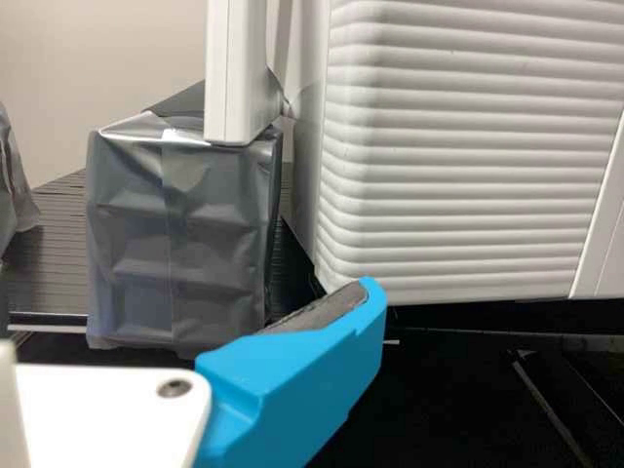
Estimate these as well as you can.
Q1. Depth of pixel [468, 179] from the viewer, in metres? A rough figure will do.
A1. 0.19 metres.

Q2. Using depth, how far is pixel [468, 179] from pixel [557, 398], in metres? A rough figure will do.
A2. 0.25 metres.

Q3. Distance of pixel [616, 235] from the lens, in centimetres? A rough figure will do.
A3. 21 centimetres.

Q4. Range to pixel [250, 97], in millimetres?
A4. 186 millimetres.

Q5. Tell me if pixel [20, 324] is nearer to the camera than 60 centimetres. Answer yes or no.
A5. Yes.

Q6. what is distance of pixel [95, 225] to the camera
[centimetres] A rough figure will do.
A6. 21 centimetres.

